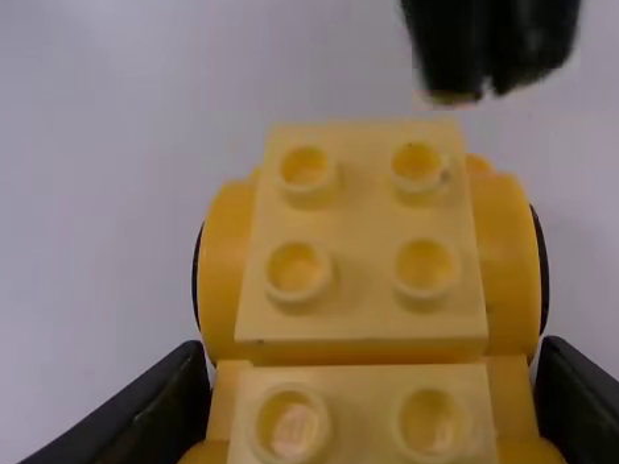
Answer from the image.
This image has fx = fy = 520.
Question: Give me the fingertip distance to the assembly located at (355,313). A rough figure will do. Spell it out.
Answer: Thirty-four millimetres.

